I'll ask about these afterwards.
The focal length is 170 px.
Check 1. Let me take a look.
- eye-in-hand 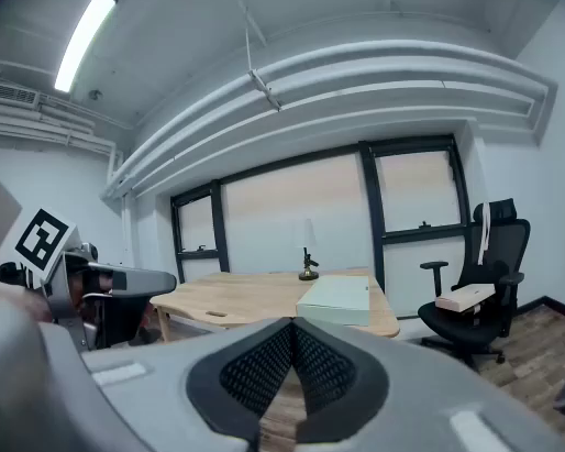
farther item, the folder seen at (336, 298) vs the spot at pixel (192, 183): the spot at pixel (192, 183)
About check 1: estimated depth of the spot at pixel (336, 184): 1.43 metres
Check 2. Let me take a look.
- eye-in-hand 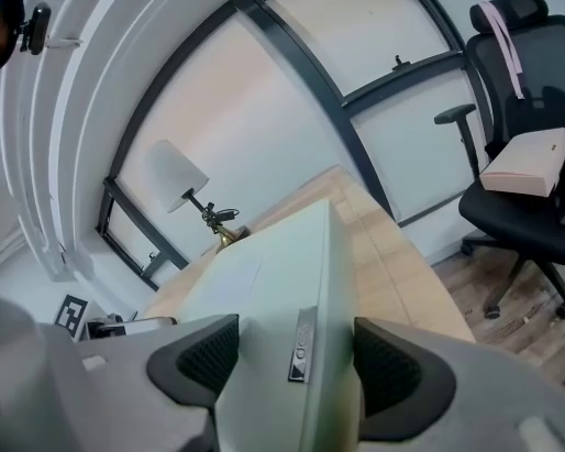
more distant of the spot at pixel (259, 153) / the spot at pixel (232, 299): the spot at pixel (259, 153)
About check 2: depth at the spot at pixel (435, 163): 0.70 metres
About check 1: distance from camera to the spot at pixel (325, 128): 1.16 metres
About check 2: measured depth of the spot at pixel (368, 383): 0.06 metres
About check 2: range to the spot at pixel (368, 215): 0.20 metres
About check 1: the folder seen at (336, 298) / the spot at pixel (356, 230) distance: 1.00 metres
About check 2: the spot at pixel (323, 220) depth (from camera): 0.13 metres
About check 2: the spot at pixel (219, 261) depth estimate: 0.19 metres
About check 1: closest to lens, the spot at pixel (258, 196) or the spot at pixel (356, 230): the spot at pixel (356, 230)
